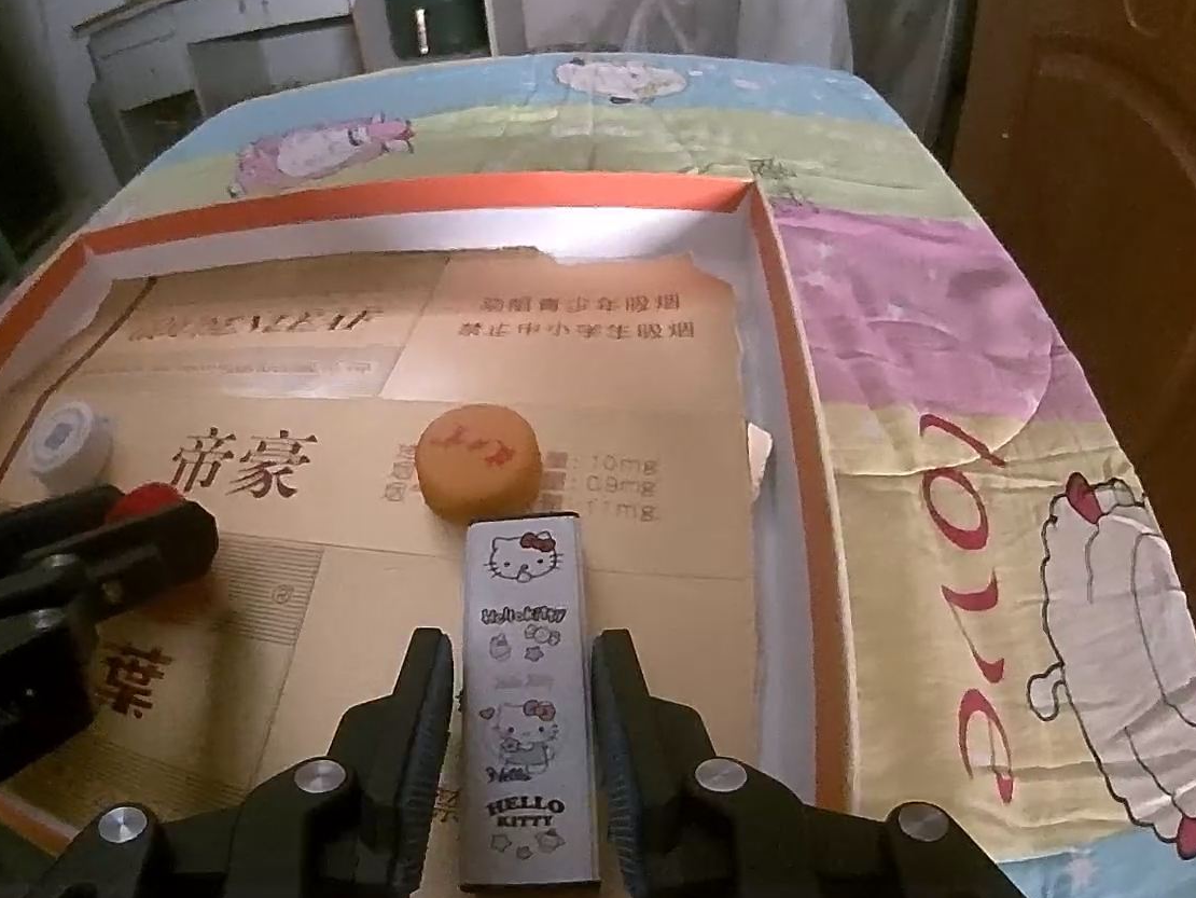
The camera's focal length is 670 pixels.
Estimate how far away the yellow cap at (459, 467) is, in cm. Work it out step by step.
True span ≈ 3.0 cm
Edge pixels: (416, 477), (539, 449)
Span in the image = √((539 − 416)² + (477 − 449)²) = 126 px
Distance from the camera = focal length × true span ÷ span in the image = 670 × 3.0 ÷ 126 = 16.0 cm
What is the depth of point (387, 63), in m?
1.415
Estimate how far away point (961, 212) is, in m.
0.253
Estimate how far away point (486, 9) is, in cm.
122.8
